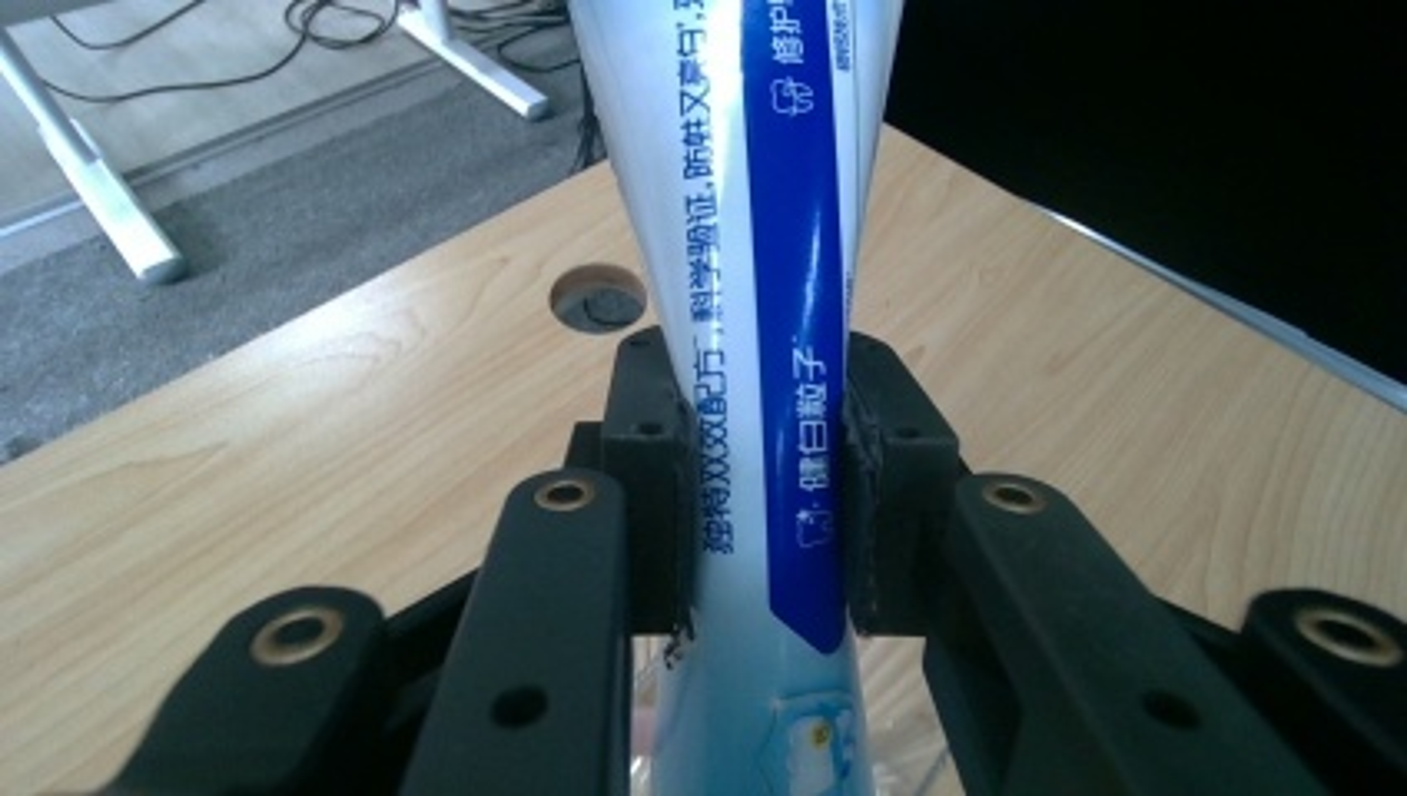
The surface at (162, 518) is 0.000m above the table.
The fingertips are 0.175m off the table.
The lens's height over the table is 0.265m.
